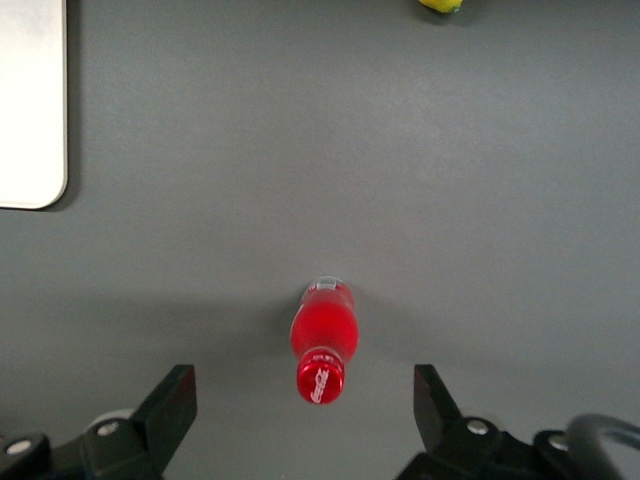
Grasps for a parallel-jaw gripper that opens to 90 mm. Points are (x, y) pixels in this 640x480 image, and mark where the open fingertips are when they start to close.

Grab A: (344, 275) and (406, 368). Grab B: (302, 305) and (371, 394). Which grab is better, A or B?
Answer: B

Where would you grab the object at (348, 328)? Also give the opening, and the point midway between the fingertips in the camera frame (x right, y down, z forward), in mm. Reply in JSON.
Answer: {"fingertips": [[282, 349], [358, 350]], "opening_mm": 50, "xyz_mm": [-3, 72, 254]}

